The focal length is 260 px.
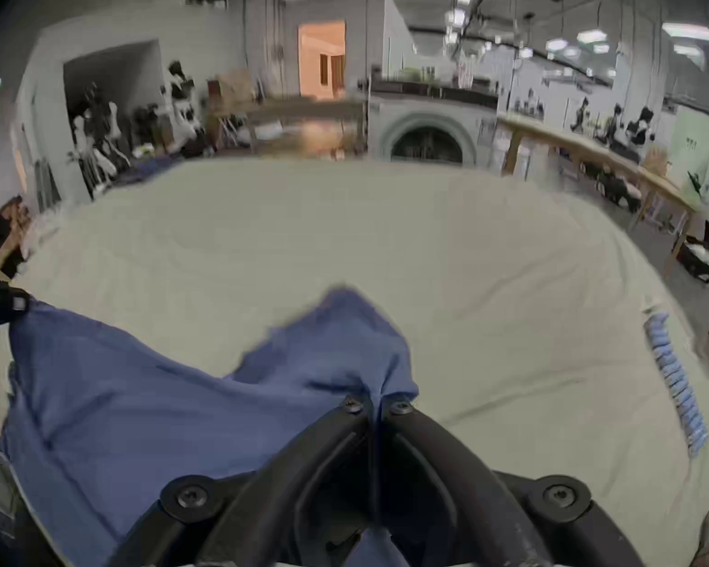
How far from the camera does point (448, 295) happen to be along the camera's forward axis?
31.8cm

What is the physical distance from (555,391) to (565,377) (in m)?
0.03

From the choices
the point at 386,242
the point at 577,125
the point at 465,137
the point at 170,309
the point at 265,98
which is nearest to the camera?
the point at 170,309

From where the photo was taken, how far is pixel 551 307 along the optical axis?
292mm

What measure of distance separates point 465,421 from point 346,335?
136mm

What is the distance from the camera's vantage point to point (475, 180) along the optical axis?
0.63 m

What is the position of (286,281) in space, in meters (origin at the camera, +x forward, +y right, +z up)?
(0.342, -0.092, 0.002)

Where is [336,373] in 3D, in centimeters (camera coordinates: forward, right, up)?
(17.7, -1.4, -6.4)

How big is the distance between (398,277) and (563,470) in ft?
1.00

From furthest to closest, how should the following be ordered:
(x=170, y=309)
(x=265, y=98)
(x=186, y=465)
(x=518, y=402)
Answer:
(x=265, y=98), (x=170, y=309), (x=518, y=402), (x=186, y=465)

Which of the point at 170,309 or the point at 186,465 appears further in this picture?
the point at 170,309

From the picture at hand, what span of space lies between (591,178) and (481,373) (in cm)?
510.0

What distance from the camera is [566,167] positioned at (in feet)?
10.71

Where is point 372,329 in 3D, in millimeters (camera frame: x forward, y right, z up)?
(212, 14, -38)

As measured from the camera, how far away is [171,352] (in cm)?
25.6

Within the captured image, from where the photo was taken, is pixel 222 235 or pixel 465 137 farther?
pixel 465 137

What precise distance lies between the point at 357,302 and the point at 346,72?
6311 mm

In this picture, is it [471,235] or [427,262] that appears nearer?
[427,262]

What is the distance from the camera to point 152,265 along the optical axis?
377 mm

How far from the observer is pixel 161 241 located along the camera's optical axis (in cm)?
43.4

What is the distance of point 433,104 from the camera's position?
35.72 inches

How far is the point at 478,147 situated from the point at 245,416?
1262mm

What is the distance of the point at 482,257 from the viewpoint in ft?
1.23
